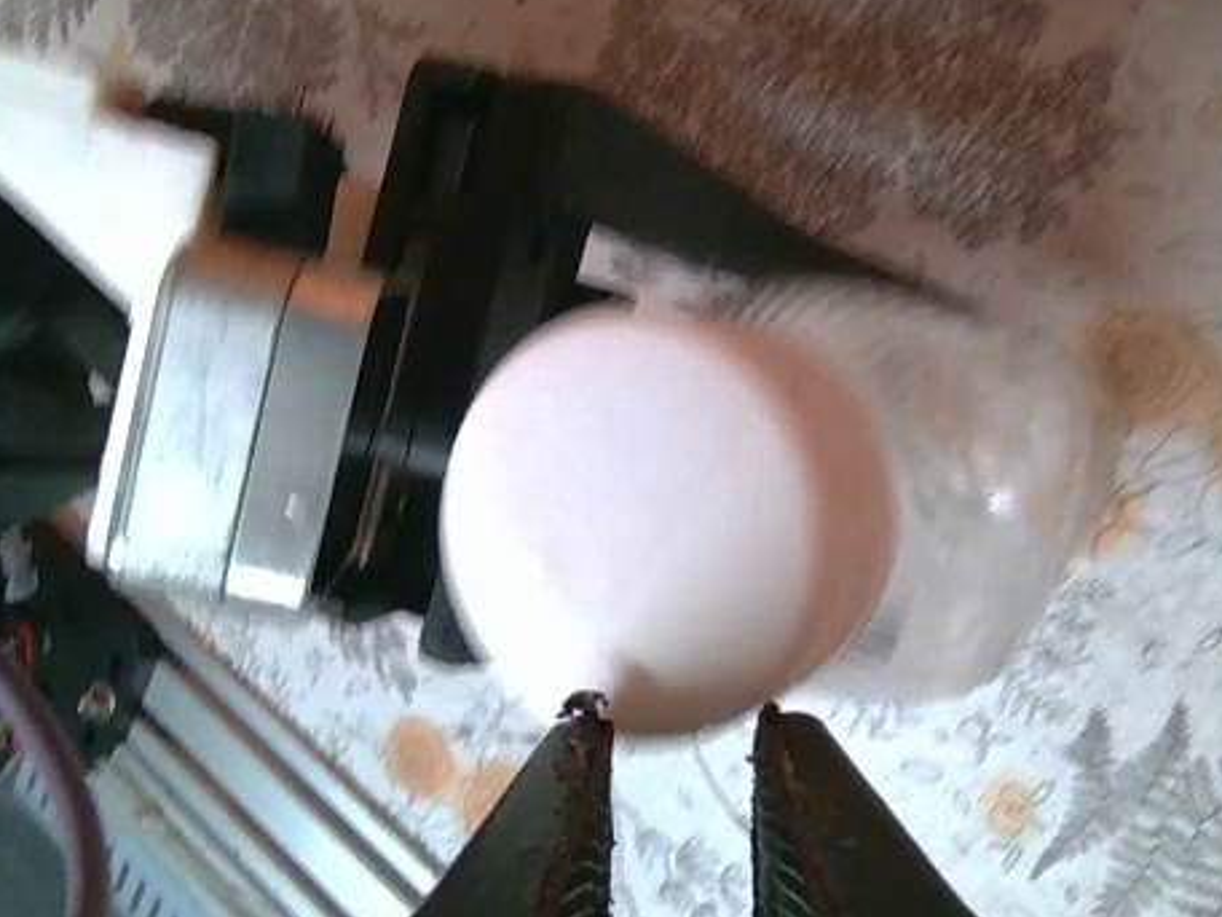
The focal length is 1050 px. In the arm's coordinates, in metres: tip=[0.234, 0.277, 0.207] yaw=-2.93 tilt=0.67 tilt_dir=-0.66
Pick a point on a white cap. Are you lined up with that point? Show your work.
White cap: pixel (668, 516)
Going straight down, the gripper lands at: (682, 766)
Offset right in the picture ≈ 0.001 m
Offset up in the picture ≈ 0.023 m
Picture right, in the arm's axes = (cos(yaw), sin(yaw)) = (cos(-2.93), sin(-2.93)) = (-0.978, -0.210)
Picture up, in the arm's axes = (-sin(yaw), cos(yaw)) = (0.210, -0.978)
Move = offset right · picture right + offset up · picture up = 0.001 · (-0.978, -0.210) + 0.023 · (0.210, -0.978) = (0.004, -0.023) m
New position = tip + move = (0.234, 0.277) + (0.004, -0.023) = (0.238, 0.254) m
Length of the move = √(0.004² + (-0.023)²) = 0.023 m
Lined up (within 0.02 m)? 0.023 ≥ 0.02, so no
